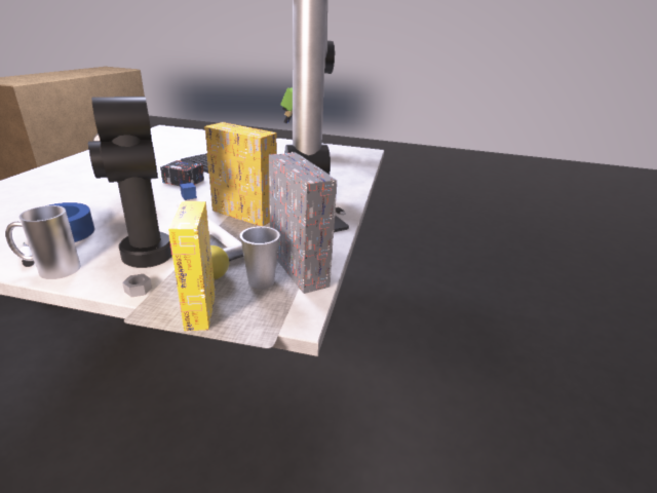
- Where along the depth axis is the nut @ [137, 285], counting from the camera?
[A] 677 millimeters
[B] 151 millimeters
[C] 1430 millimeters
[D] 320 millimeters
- [A]
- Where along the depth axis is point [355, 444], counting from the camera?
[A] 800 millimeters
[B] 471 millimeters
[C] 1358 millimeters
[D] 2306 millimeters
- [C]
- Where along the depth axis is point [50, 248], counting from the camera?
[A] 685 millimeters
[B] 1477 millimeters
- [A]
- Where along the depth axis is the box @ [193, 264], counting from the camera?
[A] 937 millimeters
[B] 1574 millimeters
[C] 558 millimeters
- [C]
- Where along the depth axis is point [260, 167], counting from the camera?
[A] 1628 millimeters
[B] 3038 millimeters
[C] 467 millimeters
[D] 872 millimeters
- [D]
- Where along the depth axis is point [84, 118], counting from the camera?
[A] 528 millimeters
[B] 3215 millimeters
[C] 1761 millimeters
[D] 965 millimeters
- [C]
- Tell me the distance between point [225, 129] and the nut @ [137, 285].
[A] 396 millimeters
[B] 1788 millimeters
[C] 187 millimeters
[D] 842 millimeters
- [A]
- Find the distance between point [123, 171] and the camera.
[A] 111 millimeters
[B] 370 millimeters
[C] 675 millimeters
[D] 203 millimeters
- [C]
